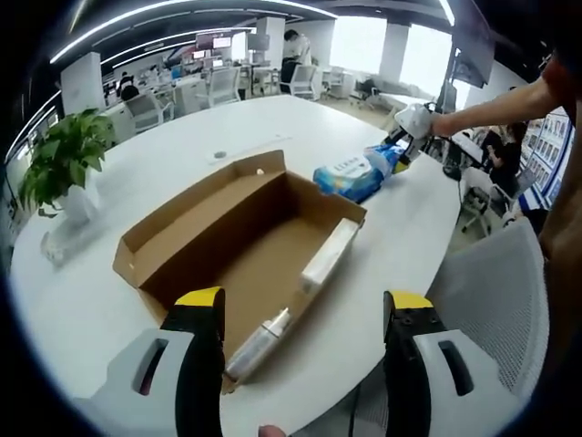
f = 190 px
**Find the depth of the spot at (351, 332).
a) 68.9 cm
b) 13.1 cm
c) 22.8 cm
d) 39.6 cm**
c) 22.8 cm

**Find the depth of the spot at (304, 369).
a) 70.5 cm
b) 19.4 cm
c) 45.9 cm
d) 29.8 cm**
b) 19.4 cm

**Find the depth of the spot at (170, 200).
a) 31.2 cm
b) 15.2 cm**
a) 31.2 cm

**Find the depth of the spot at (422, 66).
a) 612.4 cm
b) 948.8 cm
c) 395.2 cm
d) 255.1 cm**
d) 255.1 cm

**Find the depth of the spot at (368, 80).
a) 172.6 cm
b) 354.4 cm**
b) 354.4 cm

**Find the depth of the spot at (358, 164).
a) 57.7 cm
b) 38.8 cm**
b) 38.8 cm

